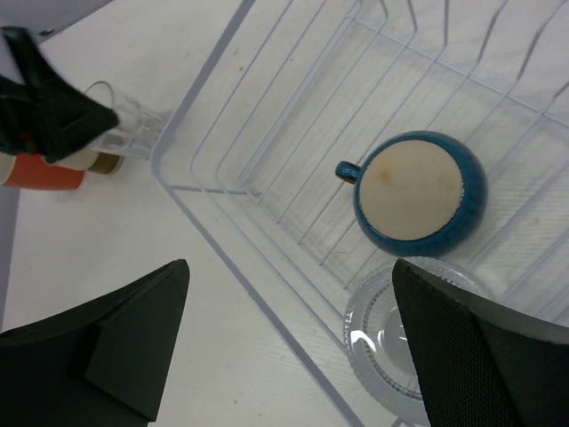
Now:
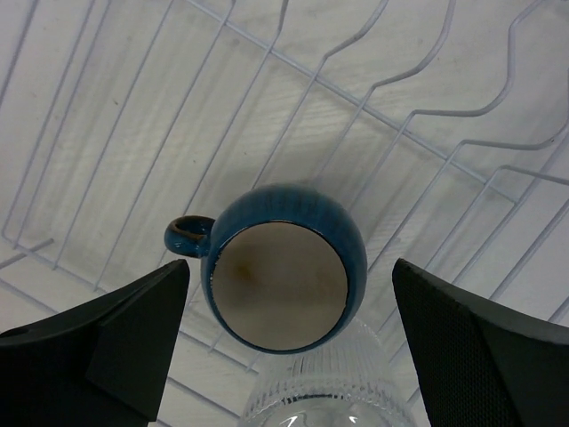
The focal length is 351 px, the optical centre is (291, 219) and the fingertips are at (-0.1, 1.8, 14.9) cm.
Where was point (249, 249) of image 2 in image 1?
[391, 158]
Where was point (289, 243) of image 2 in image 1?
[420, 155]
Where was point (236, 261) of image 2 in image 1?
[380, 168]
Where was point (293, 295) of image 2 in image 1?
[417, 195]
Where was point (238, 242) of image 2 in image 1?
[384, 154]
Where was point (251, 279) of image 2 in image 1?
[388, 181]
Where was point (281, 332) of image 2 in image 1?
[403, 224]
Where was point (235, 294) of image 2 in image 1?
[375, 191]
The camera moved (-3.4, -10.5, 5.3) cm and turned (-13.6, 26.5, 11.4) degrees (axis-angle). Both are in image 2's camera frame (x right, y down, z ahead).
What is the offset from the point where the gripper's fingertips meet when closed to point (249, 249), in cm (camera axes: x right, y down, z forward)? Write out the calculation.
In image 1: (391, 158)
Lens distortion: small
Corrected for the turn = (391, 158) rotated by (13.6, -26.5, -11.4) degrees = (203, 64)
Shift in y = 64 - 249 = -185 px
Pixels from centre = 64 - 219 = -155 px
Depth = (focal length * move down - pixels from centre * move ahead) / shift = (351 * (-10.5) - (-155) * 5.3) / (-185) = (-3685.5 - (-821.5)) / (-185) = -2864 / (-185) = 15.5 cm
Right of the camera = (x - centre x) * depth / focal length = (249 - 291) * 15.5 / 351 = -1.9 cm
Down from the camera = (y - centre y) * depth / focal length = (249 - 219) * 15.5 / 351 = 1.3 cm
From the fingertips = (right, down, depth) - fingertips = (-1.9, 1.3, 15.5) - (-0.1, 1.8, 14.9) = (-1.8, -0.5, 0.6) cm
Would closing now pinch that exact spot? maybe
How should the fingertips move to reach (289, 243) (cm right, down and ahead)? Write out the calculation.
In image 1: (420, 155)
Lens distortion: small
Corrected for the turn = (420, 155) rotated by (13.6, -26.5, -11.4) degrees = (232, 59)
Shift in y = 59 - 243 = -184 px
Pixels from centre = 59 - 219 = -160 px
Depth = (focal length * move down - pixels from centre * move ahead) / shift = (351 * (-10.5) - (-160) * 5.3) / (-184) = (-3685.5 - (-848)) / (-184) = -2837.5 / (-184) = 15.4 cm
Right of the camera = (x - centre x) * depth / focal length = (289 - 291) * 15.4 / 351 = -0.1 cm
Down from the camera = (y - centre y) * depth / focal length = (243 - 219) * 15.4 / 351 = 1.1 cm
From the fingertips = (right, down, depth) - fingertips = (-0.1, 1.1, 15.4) - (-0.1, 1.8, 14.9) = (0.0, -0.7, 0.5) cm
Would closing now pinch that exact spot? maybe
